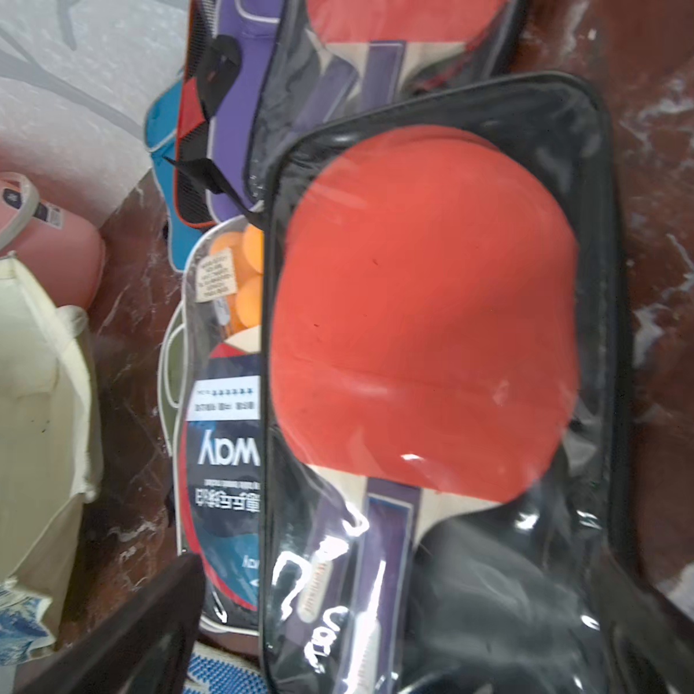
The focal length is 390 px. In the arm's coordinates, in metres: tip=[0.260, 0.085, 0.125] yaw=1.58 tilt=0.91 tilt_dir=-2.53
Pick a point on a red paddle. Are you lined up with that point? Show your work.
Red paddle: pixel (426, 367)
Going straight down, the gripper lands at: (519, 523)
Gap right in the image ~ -0.030 m
Gap up in the image ~ 0.061 m
Image right, in the arm's axes = (cos(yaw), sin(yaw)) = (cos(1.58), sin(1.58)) = (-0.009, 1.000)
Image up, in the arm's axes = (-sin(yaw), cos(yaw)) = (-1.000, -0.009)
Move = gap right * image right + gap up * image up = -0.030 * (-0.009, 1.000) + 0.061 * (-1.000, -0.009) = (-0.061, -0.031) m
Target = tip + move = (0.260, 0.085) + (-0.061, -0.031) = (0.199, 0.054) m
Length of the move = sqrt((-0.061)**2 + (-0.031)**2) = 0.068 m
Lined up (within 0.02 m)? 0.068 >= 0.02, so no
